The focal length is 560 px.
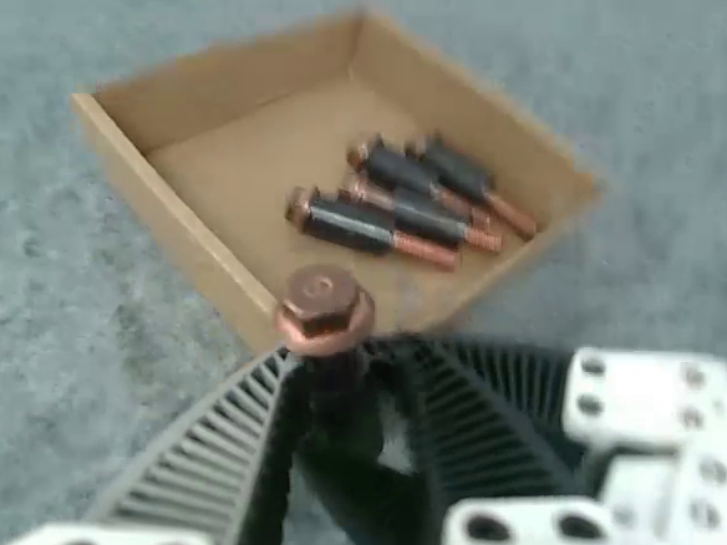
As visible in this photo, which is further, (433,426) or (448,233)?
(448,233)

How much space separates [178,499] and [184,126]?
0.23 meters

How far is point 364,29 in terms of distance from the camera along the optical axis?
0.30m

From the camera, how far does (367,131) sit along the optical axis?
299 millimetres

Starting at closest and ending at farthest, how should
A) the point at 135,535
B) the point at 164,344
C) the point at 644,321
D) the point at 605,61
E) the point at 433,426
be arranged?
the point at 135,535 → the point at 433,426 → the point at 164,344 → the point at 644,321 → the point at 605,61

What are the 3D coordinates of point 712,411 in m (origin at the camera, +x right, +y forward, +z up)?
(0.071, 0.113, -0.028)

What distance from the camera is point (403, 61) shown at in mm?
293

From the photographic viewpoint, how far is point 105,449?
0.18m

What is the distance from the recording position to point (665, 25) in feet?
1.40

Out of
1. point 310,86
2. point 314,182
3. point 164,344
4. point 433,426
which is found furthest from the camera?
point 310,86

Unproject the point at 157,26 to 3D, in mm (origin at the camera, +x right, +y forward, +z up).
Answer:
(-123, 342, 147)

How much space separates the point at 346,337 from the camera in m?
0.11

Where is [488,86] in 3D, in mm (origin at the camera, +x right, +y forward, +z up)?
(76, 342, 113)

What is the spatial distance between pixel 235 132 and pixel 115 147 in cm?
8.5

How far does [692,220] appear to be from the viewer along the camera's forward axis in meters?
0.28

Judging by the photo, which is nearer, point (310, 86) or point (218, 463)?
point (218, 463)

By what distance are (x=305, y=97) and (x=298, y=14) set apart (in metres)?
0.10

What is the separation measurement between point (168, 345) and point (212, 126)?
0.13m

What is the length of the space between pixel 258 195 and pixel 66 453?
13.1 cm

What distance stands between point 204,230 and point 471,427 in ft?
0.40

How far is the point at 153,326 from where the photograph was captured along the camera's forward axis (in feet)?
0.68

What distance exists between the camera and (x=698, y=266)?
0.26 meters

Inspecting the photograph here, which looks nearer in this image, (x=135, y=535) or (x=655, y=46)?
(x=135, y=535)
